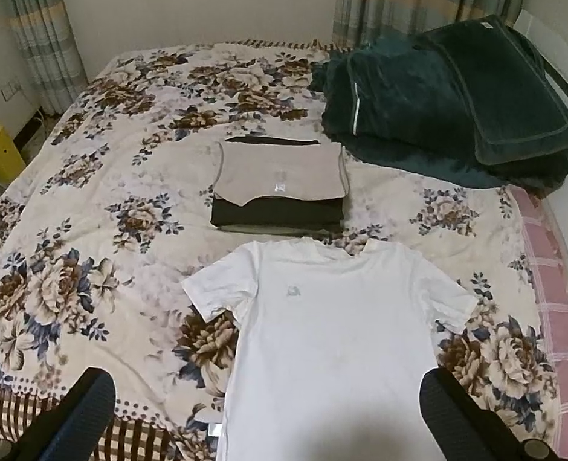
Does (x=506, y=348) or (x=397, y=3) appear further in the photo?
(x=397, y=3)

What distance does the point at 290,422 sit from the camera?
0.644m

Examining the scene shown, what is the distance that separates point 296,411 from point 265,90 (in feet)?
3.569

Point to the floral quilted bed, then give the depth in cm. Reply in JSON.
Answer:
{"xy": [70, 227], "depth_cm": 89.7}

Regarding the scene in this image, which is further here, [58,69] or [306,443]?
[58,69]

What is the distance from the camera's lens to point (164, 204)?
0.948m

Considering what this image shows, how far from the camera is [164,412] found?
61.8cm

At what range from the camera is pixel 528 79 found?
98.4 centimetres

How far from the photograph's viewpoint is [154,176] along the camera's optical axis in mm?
1019

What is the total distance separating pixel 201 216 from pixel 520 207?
3.294 feet

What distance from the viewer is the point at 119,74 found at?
1454 mm

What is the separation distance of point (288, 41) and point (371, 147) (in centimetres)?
102.3

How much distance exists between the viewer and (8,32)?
151.0cm

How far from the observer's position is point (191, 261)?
841mm

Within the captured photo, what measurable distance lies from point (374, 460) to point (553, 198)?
109.0cm

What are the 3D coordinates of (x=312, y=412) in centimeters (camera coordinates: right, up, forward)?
(5.9, -35.2, 65.7)

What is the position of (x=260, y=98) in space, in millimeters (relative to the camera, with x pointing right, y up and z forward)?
(-82, 477, 1274)

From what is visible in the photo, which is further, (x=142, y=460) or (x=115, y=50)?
(x=115, y=50)
